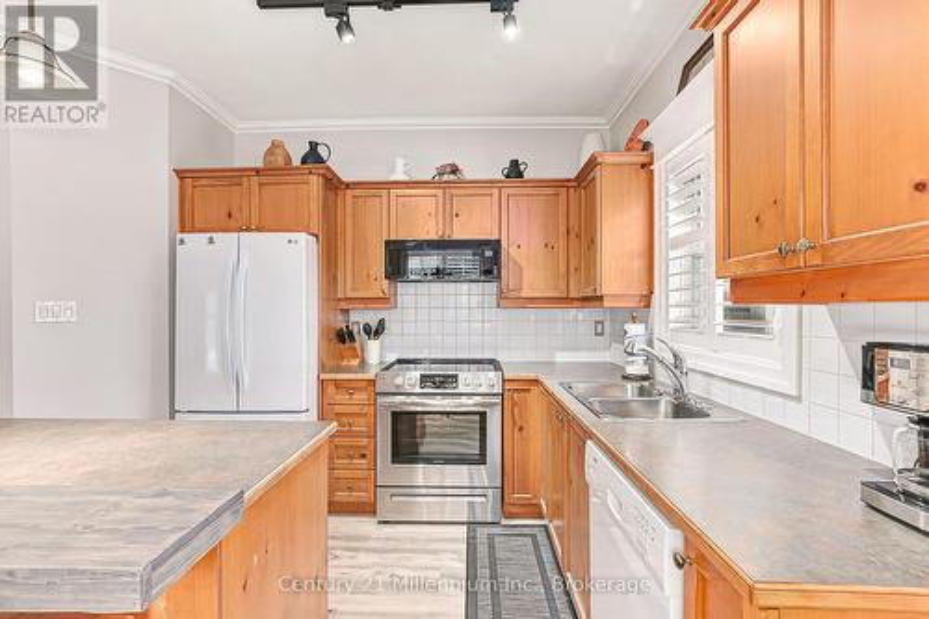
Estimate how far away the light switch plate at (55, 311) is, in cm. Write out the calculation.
Edges: (34, 311), (77, 311)
True size ≈ 24.6 cm
Size in the image = 77 − 34 = 43 px
Focal length ≈ 550 px
Distance from the camera = focal length × true size ÷ size in the image = 550 × 24.6 ÷ 43 = 314.7 cm
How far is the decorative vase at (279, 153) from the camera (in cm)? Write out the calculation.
Edges: (262, 159), (292, 159)
True size ≈ 20.0 cm
Size in the image = 292 − 262 = 30 px
Distance from the camera = focal length × true size ÷ size in the image = 550 × 20.0 ÷ 30 = 366.7 cm
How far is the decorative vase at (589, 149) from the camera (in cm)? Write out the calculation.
Edges: (578, 160), (604, 141)
True size ≈ 21.8 cm
Size in the image = √((604 − 578)² + (160 − 141)²) = 32 px
Distance from the camera = focal length × true size ÷ size in the image = 550 × 21.8 ÷ 32 = 374.7 cm
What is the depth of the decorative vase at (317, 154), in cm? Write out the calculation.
Edges: (302, 155), (332, 155)
True size ≈ 20.1 cm
Size in the image = 332 − 302 = 30 px
Distance from the camera = focal length × true size ÷ size in the image = 550 × 20.1 ÷ 30 = 368.5 cm
